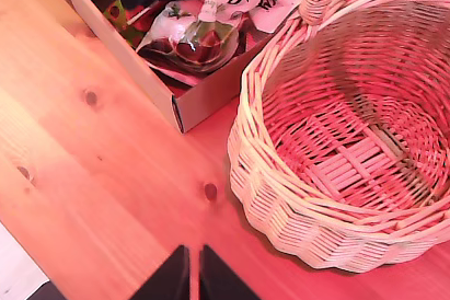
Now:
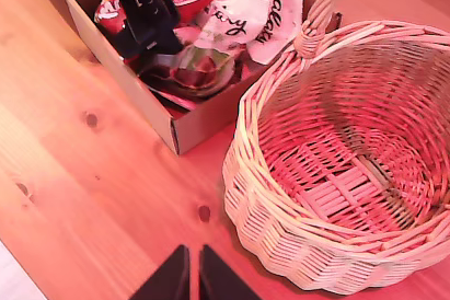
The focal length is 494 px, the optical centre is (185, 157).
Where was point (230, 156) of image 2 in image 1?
[234, 133]
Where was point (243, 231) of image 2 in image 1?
[250, 211]
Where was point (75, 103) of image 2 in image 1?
[73, 81]
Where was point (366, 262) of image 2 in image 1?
[379, 242]
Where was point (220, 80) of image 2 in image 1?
[225, 54]
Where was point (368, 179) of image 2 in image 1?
[381, 149]
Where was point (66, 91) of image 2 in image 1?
[63, 69]
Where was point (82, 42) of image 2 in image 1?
[78, 15]
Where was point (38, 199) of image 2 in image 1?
[40, 183]
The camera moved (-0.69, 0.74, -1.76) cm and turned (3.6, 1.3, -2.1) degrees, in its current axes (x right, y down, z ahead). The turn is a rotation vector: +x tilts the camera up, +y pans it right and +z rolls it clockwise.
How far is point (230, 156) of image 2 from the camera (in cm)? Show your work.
Match in image 1: (234, 133)
Lens distortion: small
Without the rotation = (234, 133) rotated by (-3.6, -1.3, 2.1) degrees = (223, 166)
Parallax in y = 166 - 156 = 10 px
Pixels from centre = 166 - 157 = 9 px
Depth = (focal length * move down - pixels from centre * move ahead) / parallax = (494 * 0.74 - 9 * (-1.76)) / 10 = (365.56 - (-15.84)) / 10 = 381.4 / 10 = 38.1 cm
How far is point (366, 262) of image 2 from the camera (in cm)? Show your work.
Match in image 1: (379, 242)
Lens distortion: small
Without the rotation = (379, 242) rotated by (-3.6, -1.3, 2.1) degrees = (365, 280)
Parallax in y = 280 - 262 = 18 px
Pixels from centre = 280 - 157 = 123 px
Depth = (focal length * move down - pixels from centre * move ahead) / parallax = (494 * 0.74 - 123 * (-1.76)) / 18 = (365.56 - (-216.48)) / 18 = 582.04 / 18 = 32.3 cm
